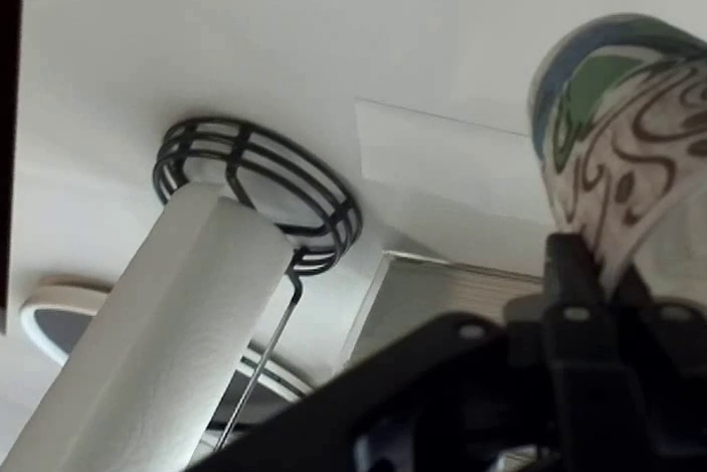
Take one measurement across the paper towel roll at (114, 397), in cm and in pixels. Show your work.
Physical span ~ 9.9 cm
Edges: (65, 366), (194, 447)
Span in pixels = sqrt((194 - 65)**2 + (447 - 366)**2) = 152 px
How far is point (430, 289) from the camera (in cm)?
58.3
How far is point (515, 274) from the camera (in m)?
0.56
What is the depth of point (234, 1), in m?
0.43
